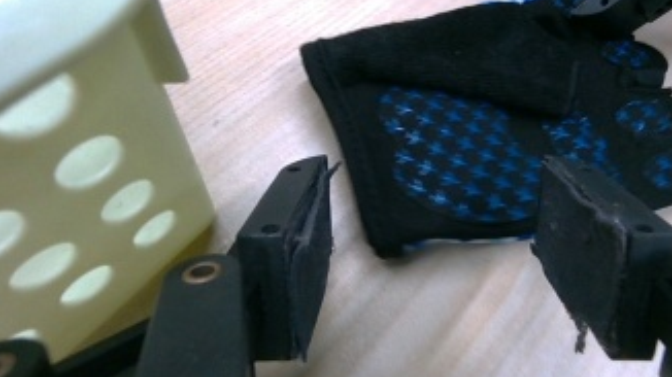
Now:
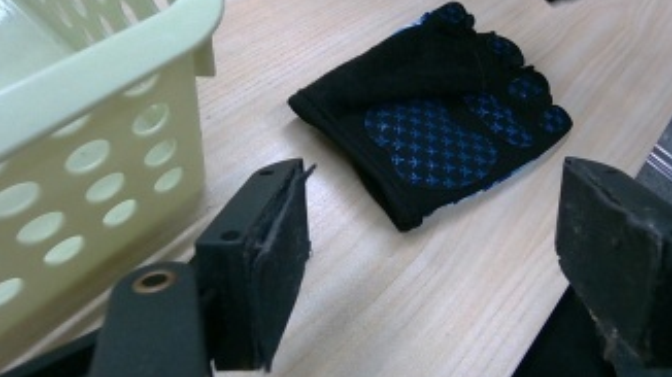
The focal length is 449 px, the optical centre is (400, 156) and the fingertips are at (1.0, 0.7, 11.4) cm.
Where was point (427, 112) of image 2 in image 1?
[477, 111]
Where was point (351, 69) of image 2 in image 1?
[394, 31]
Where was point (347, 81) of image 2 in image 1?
[377, 44]
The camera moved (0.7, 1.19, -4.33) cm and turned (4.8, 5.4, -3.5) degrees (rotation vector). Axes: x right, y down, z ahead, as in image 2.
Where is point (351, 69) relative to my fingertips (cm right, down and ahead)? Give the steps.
Match in image 1: (394, 31)
Lens distortion: small
Without the rotation = (394, 31) rotated by (-4.8, -5.4, 3.5) degrees = (358, 69)
Shift in x = 358 − 351 = 7 px, too small to triangulate
Depth by eye ≈ 17.9 cm
Right of the camera = (x − centre x) × depth ÷ focal length = (351 − 400) × 17.9 ÷ 449 = -2.0 cm
Down from the camera = (y − centre y) × depth ÷ focal length = (69 − 156) × 17.9 ÷ 449 = -3.5 cm
Offset = (right, down, depth) − fingertips = (-2.0, -3.5, 17.9) − (1.0, 0.7, 11.4) = (-3.0, -4.2, 6.5) cm
Between the fingers? no
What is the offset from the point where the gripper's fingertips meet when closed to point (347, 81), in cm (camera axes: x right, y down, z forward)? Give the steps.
Match in image 1: (377, 44)
Lens distortion: small
Without the rotation = (377, 44) rotated by (-4.8, -5.4, 3.5) degrees = (341, 80)
Shift in x = 341 − 347 = -6 px, too small to triangulate
Depth by eye ≈ 17.4 cm
Right of the camera = (x − centre x) × depth ÷ focal length = (347 − 400) × 17.4 ÷ 449 = -2.1 cm
Down from the camera = (y − centre y) × depth ÷ focal length = (81 − 156) × 17.4 ÷ 449 = -2.9 cm
Offset = (right, down, depth) − fingertips = (-2.1, -2.9, 17.4) − (1.0, 0.7, 11.4) = (-3.1, -3.6, 6.0) cm
Between the fingers? no
